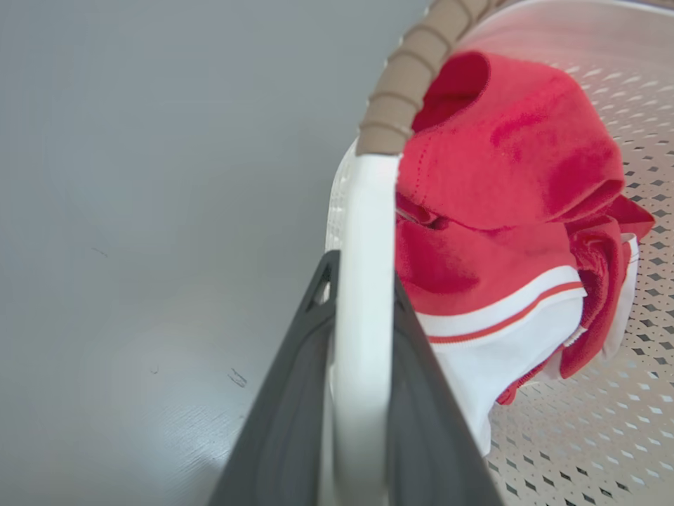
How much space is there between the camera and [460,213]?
0.426 ft

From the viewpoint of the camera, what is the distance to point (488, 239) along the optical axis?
0.457 feet

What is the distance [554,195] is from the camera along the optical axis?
0.451ft

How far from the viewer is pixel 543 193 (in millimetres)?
137

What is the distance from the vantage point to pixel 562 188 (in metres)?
0.14

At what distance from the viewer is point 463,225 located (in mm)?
133

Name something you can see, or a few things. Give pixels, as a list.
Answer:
- white loop handle (365, 231)

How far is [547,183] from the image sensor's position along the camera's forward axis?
13.6 centimetres
